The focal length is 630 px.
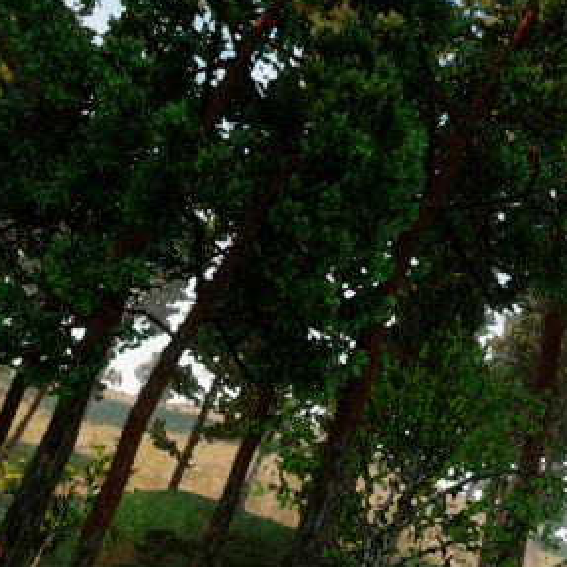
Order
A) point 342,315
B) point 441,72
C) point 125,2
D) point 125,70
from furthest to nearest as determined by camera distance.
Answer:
point 441,72 > point 125,2 > point 125,70 > point 342,315

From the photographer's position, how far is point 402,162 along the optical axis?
15.1 metres

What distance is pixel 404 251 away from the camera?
22121 mm

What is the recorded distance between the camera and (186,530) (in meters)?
37.5

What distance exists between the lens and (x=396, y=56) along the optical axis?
66.2 ft

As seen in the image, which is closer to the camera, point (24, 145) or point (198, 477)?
point (24, 145)

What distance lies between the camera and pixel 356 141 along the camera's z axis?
15279 millimetres

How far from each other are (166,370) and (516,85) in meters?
19.4

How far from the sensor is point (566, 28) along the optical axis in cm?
2452

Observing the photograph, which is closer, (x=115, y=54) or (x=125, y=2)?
(x=115, y=54)

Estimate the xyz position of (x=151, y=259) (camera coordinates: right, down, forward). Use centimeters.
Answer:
(-375, -60, 1935)

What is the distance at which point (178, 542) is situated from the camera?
3471cm

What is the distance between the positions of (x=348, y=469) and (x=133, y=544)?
607 inches

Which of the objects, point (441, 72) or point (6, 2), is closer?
point (6, 2)

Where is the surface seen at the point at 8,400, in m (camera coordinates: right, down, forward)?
(-8.36, 3.73, 20.54)

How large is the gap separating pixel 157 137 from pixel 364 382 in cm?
961

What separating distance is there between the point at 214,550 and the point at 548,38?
25159mm

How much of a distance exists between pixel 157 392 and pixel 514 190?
15785 mm

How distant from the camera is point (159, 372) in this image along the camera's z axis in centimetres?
1485

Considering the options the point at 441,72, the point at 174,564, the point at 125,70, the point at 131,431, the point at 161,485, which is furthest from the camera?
the point at 161,485

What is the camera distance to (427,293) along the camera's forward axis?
38056 millimetres

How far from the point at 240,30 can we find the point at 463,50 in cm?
824

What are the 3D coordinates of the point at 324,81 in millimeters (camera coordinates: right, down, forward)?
(1326, -5677, 18627)
